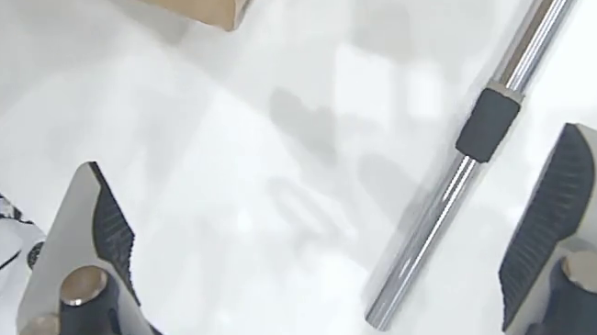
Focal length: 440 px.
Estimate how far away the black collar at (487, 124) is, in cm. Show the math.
Actual size ≈ 3.6 cm
Opposite edges: (469, 158), (506, 89)
Size in pixels = √((506 − 469)² + (158 − 89)²) = 78 px
Depth = focal length × actual size / size in pixels = 440 × 3.6 / 78 = 20.3 cm
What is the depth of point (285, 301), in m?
0.254
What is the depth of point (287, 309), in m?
0.254
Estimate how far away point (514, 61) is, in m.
0.203
